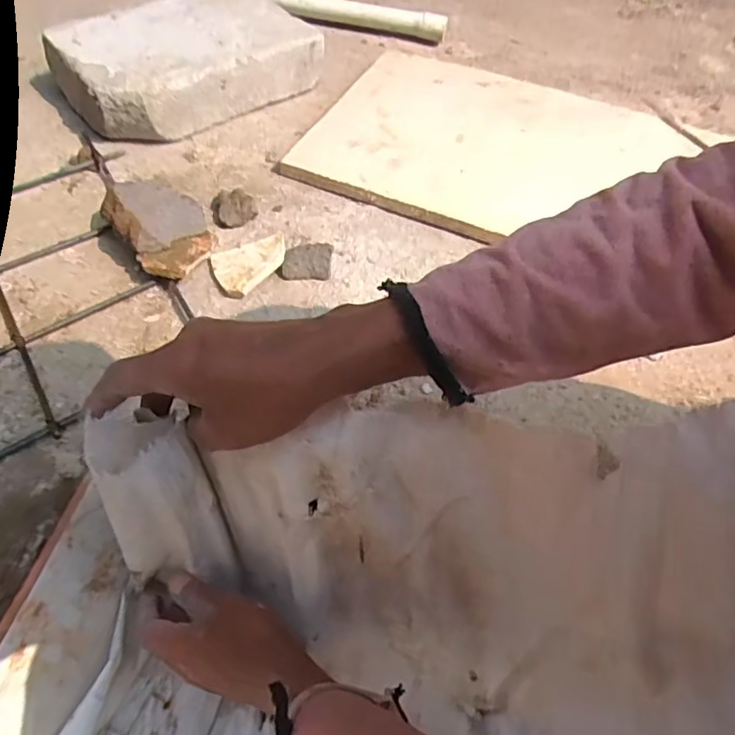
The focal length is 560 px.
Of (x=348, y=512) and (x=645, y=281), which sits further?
(x=348, y=512)

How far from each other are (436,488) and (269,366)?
0.405ft

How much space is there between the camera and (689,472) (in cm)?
32.0

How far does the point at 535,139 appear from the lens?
2.350 feet

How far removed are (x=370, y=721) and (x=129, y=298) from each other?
16.25 inches

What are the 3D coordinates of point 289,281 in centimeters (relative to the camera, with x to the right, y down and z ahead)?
(-7.9, -8.7, 56.7)

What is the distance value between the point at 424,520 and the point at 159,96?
1.846 ft

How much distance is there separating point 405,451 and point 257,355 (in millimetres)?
101

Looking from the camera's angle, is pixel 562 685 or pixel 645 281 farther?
pixel 562 685

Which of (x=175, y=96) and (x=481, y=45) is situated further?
(x=481, y=45)

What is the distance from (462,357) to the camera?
275mm

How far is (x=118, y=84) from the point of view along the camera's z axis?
61.5cm

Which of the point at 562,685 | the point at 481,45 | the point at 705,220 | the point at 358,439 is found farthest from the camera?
the point at 481,45

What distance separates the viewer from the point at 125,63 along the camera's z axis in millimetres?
647

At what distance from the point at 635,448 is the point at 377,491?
0.475ft

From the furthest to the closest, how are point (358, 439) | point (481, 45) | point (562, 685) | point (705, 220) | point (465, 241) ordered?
1. point (481, 45)
2. point (465, 241)
3. point (562, 685)
4. point (358, 439)
5. point (705, 220)

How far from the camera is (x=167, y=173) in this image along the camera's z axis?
658 mm

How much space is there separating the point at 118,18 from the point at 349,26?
15.20 inches

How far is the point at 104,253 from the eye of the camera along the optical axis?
1.858 feet

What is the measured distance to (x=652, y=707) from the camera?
379mm

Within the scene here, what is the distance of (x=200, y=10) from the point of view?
0.744 metres

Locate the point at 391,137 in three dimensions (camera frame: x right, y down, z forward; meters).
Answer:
(0.030, -0.293, 0.706)

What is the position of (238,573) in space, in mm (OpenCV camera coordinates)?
(-98, 155, 430)
